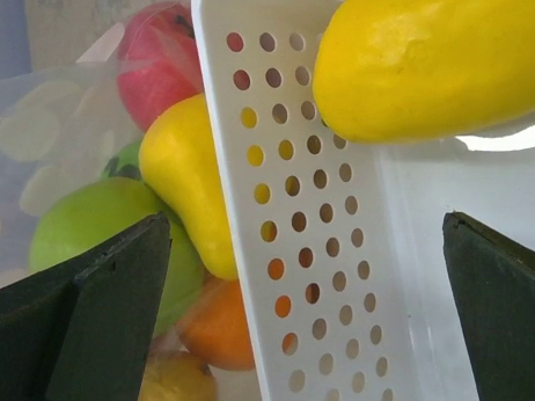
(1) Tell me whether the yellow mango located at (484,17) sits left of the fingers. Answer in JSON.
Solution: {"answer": false}
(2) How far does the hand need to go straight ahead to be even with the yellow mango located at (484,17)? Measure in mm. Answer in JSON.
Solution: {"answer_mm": 47}
